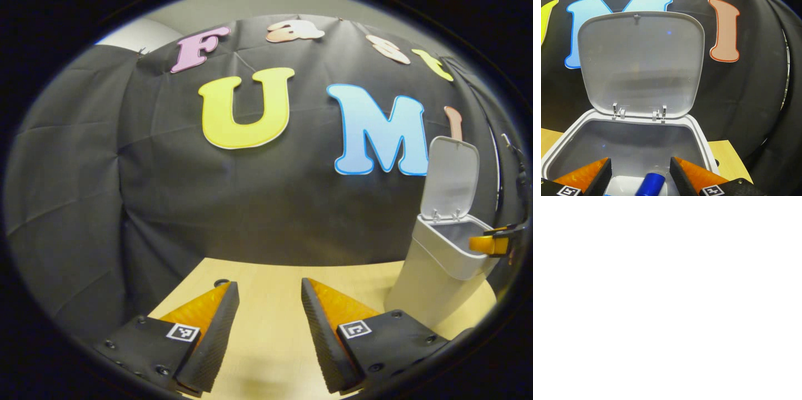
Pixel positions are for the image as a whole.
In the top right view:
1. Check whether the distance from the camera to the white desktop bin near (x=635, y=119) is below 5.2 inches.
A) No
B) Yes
A) No
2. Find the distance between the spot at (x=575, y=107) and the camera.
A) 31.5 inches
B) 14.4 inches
B) 14.4 inches
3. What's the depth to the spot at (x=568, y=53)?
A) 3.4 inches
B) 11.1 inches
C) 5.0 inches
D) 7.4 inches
B) 11.1 inches
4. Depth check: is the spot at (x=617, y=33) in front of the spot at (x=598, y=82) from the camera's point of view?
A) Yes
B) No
A) Yes
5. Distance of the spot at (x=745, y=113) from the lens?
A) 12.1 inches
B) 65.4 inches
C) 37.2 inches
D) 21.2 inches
D) 21.2 inches
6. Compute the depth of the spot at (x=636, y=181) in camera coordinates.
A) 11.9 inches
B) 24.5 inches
A) 11.9 inches
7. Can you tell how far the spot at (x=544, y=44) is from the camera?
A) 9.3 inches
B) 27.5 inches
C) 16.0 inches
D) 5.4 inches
A) 9.3 inches
